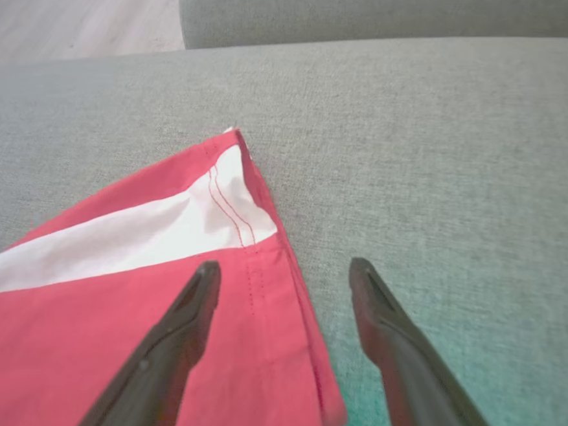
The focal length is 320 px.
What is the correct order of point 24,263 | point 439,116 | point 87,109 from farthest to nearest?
point 87,109, point 439,116, point 24,263

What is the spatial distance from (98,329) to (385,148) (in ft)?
0.503

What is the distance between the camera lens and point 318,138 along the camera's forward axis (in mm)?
170

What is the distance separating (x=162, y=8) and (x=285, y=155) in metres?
1.122

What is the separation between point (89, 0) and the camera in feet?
3.884

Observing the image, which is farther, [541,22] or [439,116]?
[541,22]

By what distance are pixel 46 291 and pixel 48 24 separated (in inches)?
58.03

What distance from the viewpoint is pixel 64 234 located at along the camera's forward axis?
5.59 inches

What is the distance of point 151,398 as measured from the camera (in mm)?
58

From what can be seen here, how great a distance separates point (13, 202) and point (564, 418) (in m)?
0.291

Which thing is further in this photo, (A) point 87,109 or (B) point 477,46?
(A) point 87,109

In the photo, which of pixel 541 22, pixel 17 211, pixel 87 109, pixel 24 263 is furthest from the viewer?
pixel 541 22

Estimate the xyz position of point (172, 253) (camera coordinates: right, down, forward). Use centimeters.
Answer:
(-5.0, 1.8, 14.2)

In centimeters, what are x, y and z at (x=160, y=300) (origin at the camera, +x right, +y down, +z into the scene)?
(-5.3, 3.7, 13.2)

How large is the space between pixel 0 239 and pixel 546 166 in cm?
28.9

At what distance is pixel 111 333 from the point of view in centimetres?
12.7

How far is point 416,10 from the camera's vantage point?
327 millimetres

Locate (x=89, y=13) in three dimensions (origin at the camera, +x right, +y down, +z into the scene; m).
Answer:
(-0.679, -0.694, 1.137)

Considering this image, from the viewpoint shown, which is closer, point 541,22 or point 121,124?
point 121,124

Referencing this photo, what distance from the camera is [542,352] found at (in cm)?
10.3

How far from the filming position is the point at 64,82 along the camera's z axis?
0.267 metres

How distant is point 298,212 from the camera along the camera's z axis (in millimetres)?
148

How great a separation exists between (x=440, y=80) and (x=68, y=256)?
208mm
